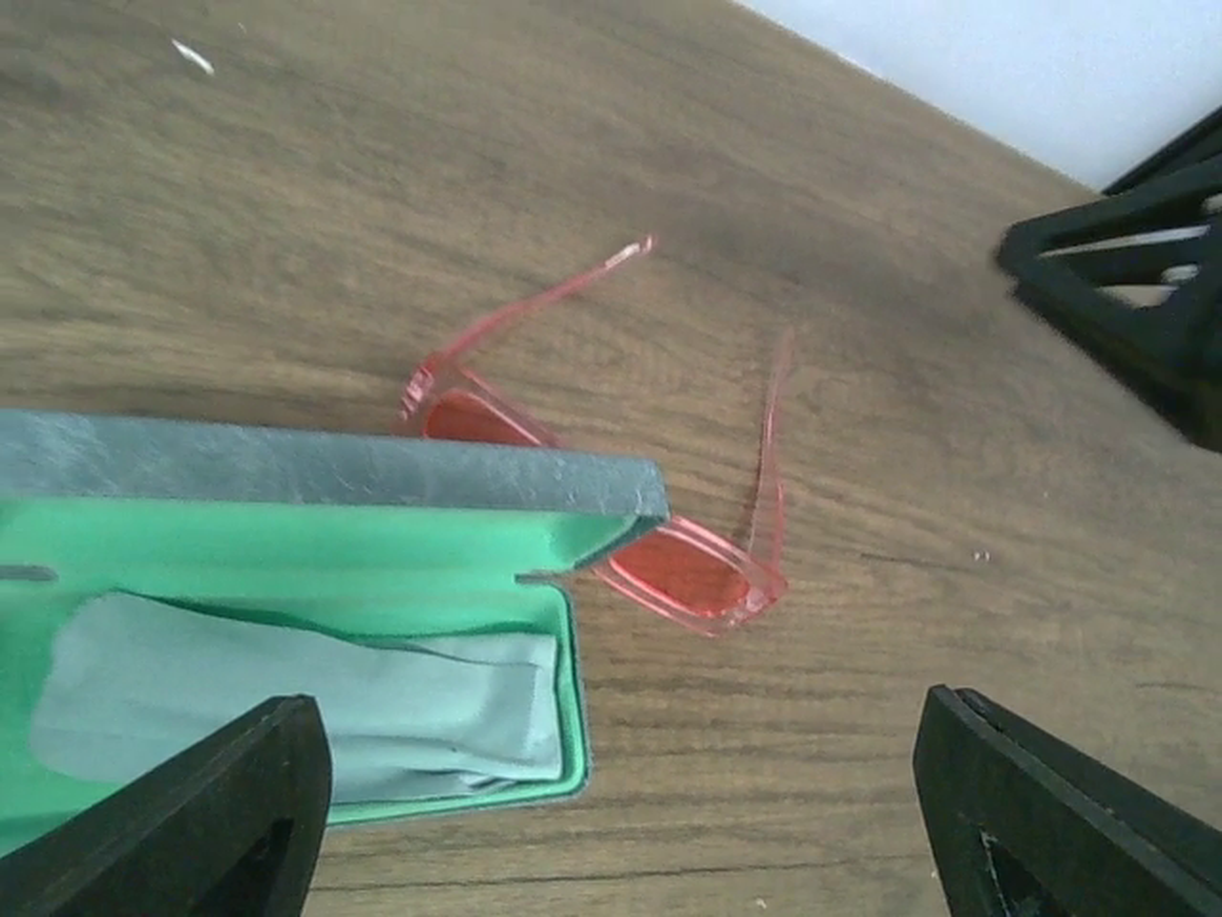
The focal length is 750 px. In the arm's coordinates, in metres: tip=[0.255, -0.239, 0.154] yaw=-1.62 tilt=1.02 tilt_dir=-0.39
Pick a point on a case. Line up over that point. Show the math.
Case: at (375, 539)
Going straight down, the gripper lands at: (390, 807)
Offset right in the picture ≈ -0.019 m
Offset up in the picture ≈ 0.063 m
Picture right, in the arm's axes = (cos(yaw), sin(yaw)) = (cos(-1.62), sin(-1.62)) = (-0.049, -0.999)
Picture up, in the arm's axes = (-sin(yaw), cos(yaw)) = (0.999, -0.049)
Move = offset right × picture right + offset up × picture up = -0.019 × (-0.049, -0.999) + 0.063 × (0.999, -0.049) = (0.064, 0.016) m
New position = tip + move = (0.255, -0.239) + (0.064, 0.016) = (0.319, -0.223) m
Length of the move = √(0.064² + 0.016²) = 0.066 m
Already lined up (within 0.02 m)? 0.066 ≥ 0.02, so no
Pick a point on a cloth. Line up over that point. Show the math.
Cloth: at (443, 715)
Going straight down, the gripper lands at: (390, 807)
Offset right in the picture ≈ 0.014 m
Offset up in the picture ≈ 0.026 m
Picture right, in the arm's axes = (cos(yaw), sin(yaw)) = (cos(-1.62), sin(-1.62)) = (-0.049, -0.999)
Picture up, in the arm's axes = (-sin(yaw), cos(yaw)) = (0.999, -0.049)
Move = offset right × picture right + offset up × picture up = 0.014 × (-0.049, -0.999) + 0.026 × (0.999, -0.049) = (0.025, -0.015) m
New position = tip + move = (0.255, -0.239) + (0.025, -0.015) = (0.280, -0.254) m
Length of the move = √(0.025² + (-0.015)²) = 0.029 m
Already lined up (within 0.02 m)? 0.029 ≥ 0.02, so no
